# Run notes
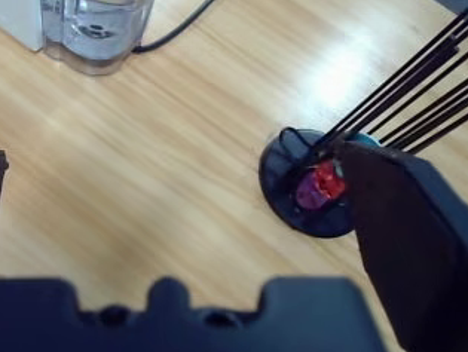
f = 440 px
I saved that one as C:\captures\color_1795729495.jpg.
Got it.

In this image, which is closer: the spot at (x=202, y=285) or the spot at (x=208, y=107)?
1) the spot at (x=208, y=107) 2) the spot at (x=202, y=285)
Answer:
2) the spot at (x=202, y=285)
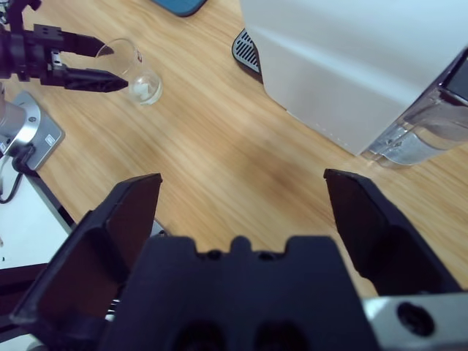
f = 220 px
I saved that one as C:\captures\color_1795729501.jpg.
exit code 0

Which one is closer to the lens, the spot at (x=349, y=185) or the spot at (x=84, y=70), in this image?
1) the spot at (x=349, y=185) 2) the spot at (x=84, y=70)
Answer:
1) the spot at (x=349, y=185)
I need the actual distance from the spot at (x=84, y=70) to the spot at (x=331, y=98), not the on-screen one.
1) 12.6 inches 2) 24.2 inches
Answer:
1) 12.6 inches
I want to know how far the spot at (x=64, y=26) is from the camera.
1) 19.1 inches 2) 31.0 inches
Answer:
1) 19.1 inches
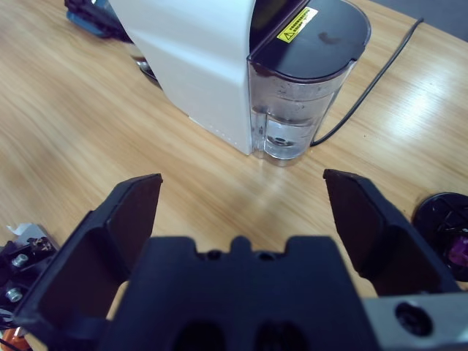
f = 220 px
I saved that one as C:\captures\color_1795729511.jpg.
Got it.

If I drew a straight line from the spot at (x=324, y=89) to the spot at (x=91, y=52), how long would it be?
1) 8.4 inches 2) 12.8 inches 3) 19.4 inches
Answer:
3) 19.4 inches
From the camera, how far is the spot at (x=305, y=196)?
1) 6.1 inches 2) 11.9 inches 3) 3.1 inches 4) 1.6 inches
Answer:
2) 11.9 inches
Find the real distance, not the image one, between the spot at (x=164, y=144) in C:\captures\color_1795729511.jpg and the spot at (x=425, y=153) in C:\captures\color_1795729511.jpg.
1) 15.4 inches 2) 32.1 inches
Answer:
1) 15.4 inches
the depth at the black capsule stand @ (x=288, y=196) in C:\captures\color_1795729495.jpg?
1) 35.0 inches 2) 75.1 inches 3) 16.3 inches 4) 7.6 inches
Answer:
3) 16.3 inches
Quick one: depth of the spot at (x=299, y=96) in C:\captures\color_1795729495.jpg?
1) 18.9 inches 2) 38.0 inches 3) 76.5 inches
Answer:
1) 18.9 inches
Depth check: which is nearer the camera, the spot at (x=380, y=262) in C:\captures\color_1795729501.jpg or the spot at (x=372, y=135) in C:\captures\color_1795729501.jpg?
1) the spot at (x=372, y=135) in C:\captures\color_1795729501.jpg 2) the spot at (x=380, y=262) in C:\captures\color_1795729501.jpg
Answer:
2) the spot at (x=380, y=262) in C:\captures\color_1795729501.jpg
